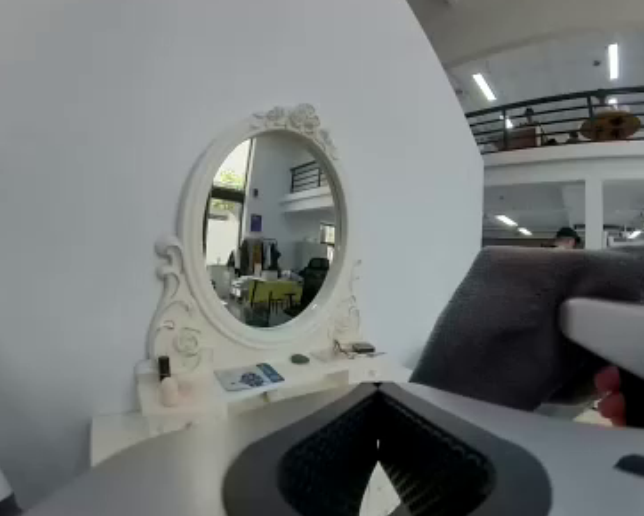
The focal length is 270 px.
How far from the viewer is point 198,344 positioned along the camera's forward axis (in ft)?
1.984

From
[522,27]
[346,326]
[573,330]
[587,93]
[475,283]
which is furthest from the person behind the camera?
[522,27]

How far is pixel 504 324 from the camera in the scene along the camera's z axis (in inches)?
5.02

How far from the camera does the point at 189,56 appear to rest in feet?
1.771

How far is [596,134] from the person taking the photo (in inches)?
87.40

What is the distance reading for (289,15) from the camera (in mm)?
680

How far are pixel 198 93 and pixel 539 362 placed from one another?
0.766 meters

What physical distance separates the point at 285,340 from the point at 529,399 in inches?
27.32

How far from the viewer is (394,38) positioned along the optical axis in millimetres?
1008

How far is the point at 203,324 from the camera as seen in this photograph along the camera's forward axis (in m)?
0.619

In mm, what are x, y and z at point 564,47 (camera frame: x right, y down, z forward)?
(3753, -3534, 2550)

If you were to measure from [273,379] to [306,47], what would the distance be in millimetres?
974

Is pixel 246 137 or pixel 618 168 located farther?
pixel 618 168

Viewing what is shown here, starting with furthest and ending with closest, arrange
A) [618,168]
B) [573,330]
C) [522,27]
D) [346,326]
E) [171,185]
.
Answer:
[522,27] → [618,168] → [346,326] → [171,185] → [573,330]

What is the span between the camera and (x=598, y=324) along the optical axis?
3.39 inches

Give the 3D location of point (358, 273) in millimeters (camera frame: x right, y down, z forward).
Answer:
(126, 53, 928)

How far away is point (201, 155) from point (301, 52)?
46.6 cm

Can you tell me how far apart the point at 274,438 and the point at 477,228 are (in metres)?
2.043

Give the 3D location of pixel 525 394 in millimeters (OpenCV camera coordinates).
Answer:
(114, 81, 117)

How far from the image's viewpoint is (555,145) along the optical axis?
8.525 feet

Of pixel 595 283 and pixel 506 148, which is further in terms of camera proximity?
pixel 506 148

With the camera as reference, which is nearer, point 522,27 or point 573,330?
point 573,330

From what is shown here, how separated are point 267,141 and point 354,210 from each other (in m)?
0.360
